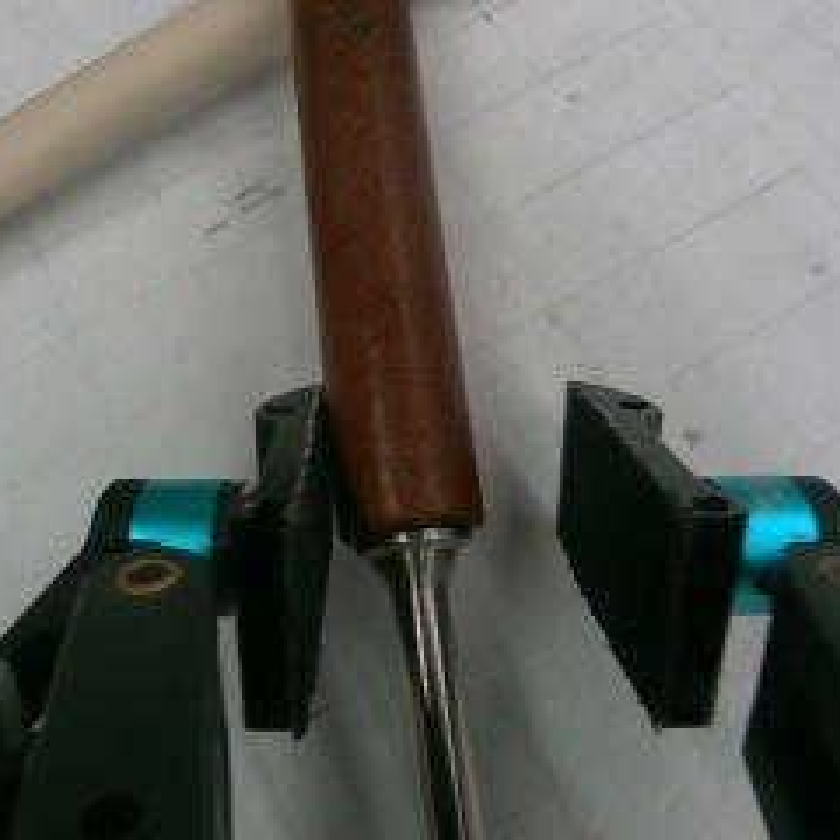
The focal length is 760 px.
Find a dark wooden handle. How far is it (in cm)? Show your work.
Location: (390, 334)
Edges: (316, 273), (441, 256)
Size in pixels = √((441 - 316)² + (273 - 256)²) = 126 px
Real size ≈ 1.5 cm
Depth = focal length · real size / size in pixels = 760 · 1.5 / 126 = 9.0 cm
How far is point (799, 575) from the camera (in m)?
0.07
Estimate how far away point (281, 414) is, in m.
0.09
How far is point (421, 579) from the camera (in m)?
0.08
